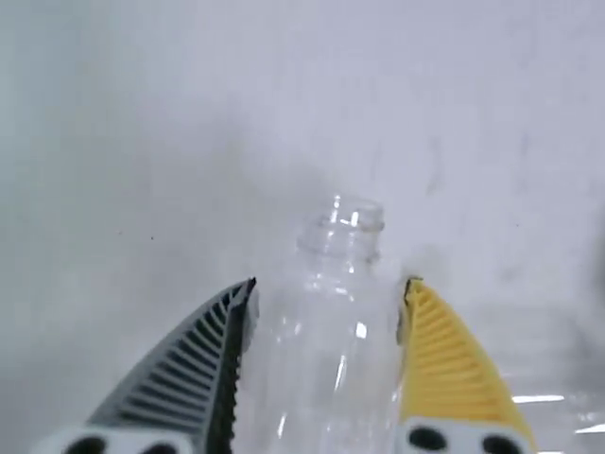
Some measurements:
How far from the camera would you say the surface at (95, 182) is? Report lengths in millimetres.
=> 168 mm
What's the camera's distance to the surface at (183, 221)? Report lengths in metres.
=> 0.171 m
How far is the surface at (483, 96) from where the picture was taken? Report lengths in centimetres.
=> 17.8 cm
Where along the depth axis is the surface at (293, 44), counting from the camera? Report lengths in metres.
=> 0.174 m
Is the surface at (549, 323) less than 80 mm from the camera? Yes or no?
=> no
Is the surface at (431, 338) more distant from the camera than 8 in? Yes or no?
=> no
